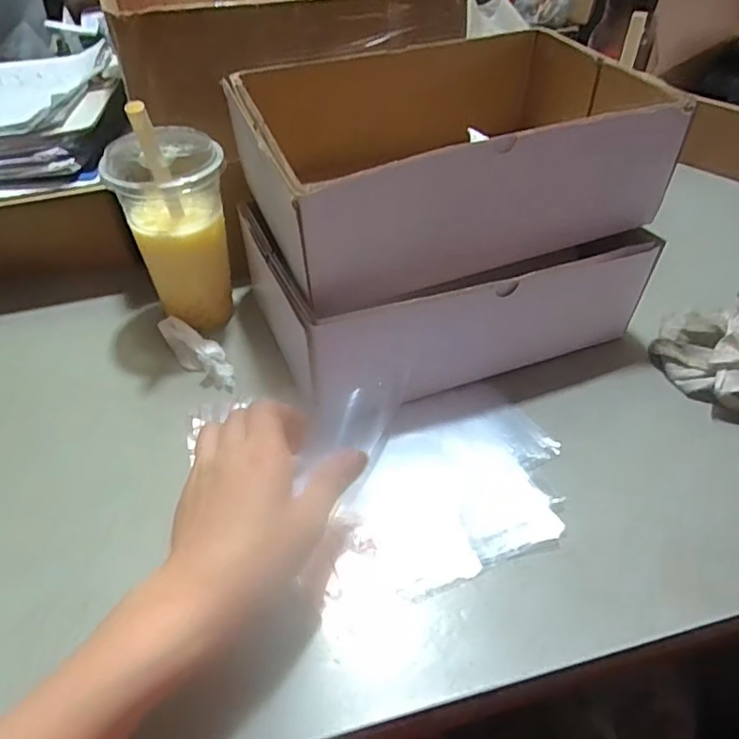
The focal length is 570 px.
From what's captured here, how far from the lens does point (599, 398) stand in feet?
1.56

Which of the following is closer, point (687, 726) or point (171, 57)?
point (171, 57)

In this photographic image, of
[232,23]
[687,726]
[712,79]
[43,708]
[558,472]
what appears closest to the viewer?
[43,708]

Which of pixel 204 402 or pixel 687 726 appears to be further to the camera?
pixel 687 726

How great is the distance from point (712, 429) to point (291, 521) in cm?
34.1

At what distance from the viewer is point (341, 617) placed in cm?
34.5

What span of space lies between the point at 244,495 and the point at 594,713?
662mm

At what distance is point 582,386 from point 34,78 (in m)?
0.64

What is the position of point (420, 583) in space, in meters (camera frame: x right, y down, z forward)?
(0.032, 0.136, 0.363)

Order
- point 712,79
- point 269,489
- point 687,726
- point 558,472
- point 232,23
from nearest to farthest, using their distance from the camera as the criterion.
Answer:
point 269,489, point 558,472, point 232,23, point 687,726, point 712,79

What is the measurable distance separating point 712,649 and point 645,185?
56.4cm

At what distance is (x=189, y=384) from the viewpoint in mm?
489

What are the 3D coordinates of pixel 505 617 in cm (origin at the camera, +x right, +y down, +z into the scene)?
(8.2, 15.0, 34.8)

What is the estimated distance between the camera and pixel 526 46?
0.54 m

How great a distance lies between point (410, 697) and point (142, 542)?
194 millimetres

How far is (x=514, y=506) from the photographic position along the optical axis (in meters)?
0.40

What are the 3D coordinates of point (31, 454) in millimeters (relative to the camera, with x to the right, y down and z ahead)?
(-251, 63, 426)

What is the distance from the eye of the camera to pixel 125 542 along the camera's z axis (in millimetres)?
377

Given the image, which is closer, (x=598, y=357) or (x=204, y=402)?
(x=204, y=402)

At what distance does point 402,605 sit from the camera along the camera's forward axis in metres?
0.35

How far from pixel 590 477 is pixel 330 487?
7.81 inches

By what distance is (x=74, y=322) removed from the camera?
55.0 cm

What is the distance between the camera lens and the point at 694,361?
48.3cm
